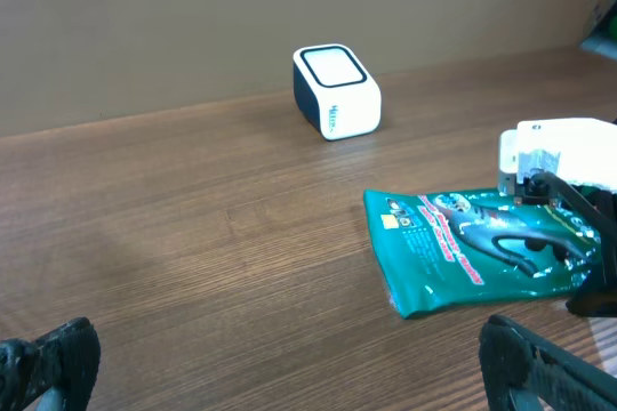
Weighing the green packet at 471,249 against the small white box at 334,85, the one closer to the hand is the green packet.
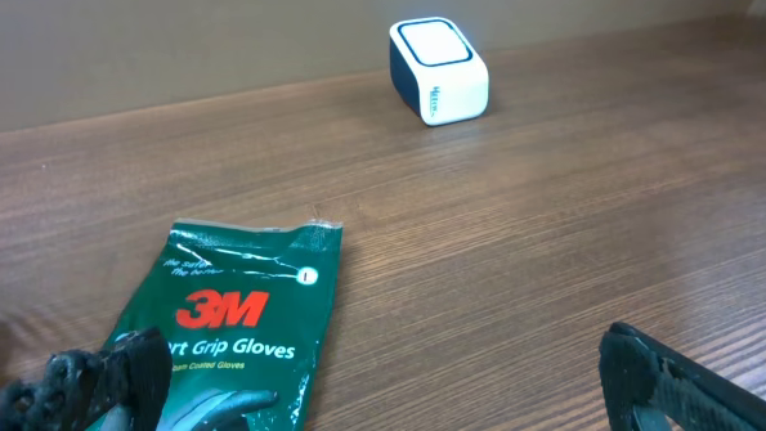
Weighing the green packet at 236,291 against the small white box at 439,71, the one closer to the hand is the green packet.
